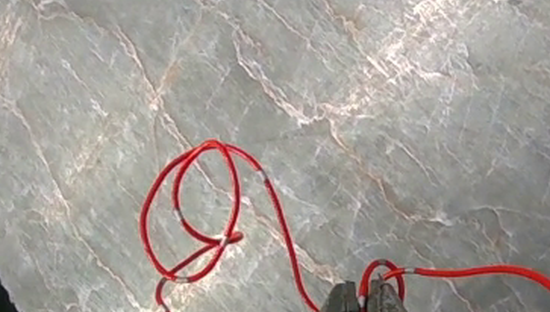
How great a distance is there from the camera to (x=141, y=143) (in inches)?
9.63

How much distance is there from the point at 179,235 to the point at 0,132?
10.9 centimetres

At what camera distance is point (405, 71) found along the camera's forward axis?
0.578 feet

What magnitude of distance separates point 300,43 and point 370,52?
2.4 cm

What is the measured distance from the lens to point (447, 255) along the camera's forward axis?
173 millimetres

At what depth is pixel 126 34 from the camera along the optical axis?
243 millimetres

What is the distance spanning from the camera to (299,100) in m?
0.199

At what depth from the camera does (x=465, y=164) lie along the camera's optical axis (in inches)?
6.59

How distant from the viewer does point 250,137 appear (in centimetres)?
21.2

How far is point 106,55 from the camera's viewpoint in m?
0.251

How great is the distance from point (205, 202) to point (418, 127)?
0.085 metres

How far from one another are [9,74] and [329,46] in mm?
158

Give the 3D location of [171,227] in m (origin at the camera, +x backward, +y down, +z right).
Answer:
(-0.240, 0.026, -0.036)

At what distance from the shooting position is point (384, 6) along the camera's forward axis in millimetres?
178

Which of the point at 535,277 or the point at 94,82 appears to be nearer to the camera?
the point at 535,277

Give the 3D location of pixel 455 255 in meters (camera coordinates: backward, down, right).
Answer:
(-0.172, 0.027, 0.049)

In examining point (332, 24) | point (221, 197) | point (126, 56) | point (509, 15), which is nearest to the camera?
point (509, 15)

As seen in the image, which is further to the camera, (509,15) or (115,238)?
(115,238)

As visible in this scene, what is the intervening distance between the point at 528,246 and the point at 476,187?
0.066ft

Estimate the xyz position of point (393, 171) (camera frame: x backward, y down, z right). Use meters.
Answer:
(-0.181, 0.004, 0.033)

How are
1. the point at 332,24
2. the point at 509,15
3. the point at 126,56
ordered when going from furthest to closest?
the point at 126,56 → the point at 332,24 → the point at 509,15

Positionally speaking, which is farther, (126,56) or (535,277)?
(126,56)

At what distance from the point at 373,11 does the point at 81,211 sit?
0.151 meters
